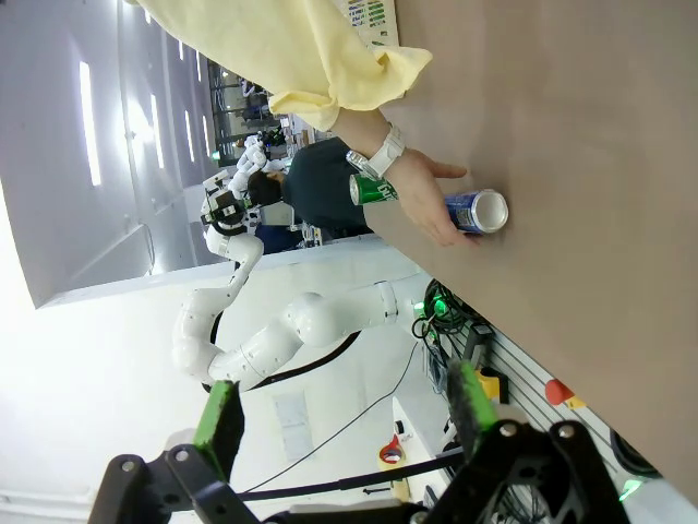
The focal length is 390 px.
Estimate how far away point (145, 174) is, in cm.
385.3
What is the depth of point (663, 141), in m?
0.218
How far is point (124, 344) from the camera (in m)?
1.857
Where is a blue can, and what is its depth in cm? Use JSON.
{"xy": [480, 211], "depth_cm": 45.3}
